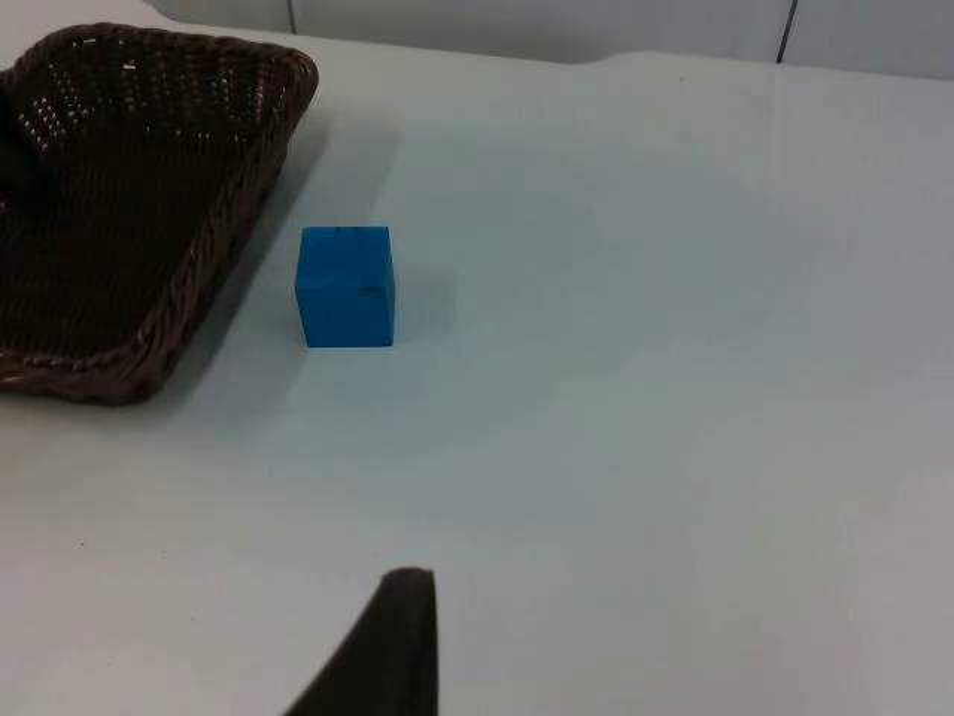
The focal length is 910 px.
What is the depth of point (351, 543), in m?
0.422
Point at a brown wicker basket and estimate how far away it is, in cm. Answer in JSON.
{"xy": [160, 130], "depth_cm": 59.0}
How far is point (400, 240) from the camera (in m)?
0.554
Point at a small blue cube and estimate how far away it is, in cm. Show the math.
Position in the image: (346, 269)
Opposite edges: (345, 228), (345, 346)
Apparent size = 346 − 228 = 118 px
Real size ≈ 6.4 cm
Depth = focal length × real size / apparent size = 910 × 6.4 / 118 = 49.4 cm
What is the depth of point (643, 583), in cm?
41.0
